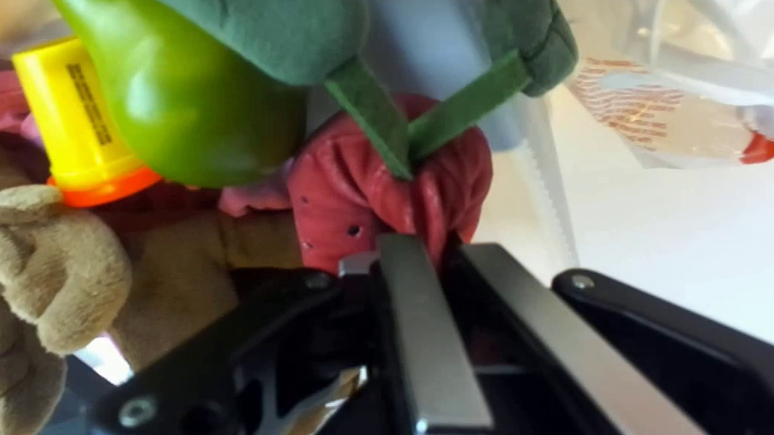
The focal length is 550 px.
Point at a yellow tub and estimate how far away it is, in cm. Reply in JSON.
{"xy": [70, 112], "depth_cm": 18.6}
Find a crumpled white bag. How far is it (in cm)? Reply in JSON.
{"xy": [699, 37], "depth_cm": 21.7}
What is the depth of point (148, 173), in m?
0.198
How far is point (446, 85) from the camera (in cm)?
20.1
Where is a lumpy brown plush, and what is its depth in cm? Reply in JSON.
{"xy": [62, 262], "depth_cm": 18.5}
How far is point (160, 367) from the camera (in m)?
0.089
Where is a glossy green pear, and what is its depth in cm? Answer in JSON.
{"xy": [151, 75], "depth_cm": 14.5}
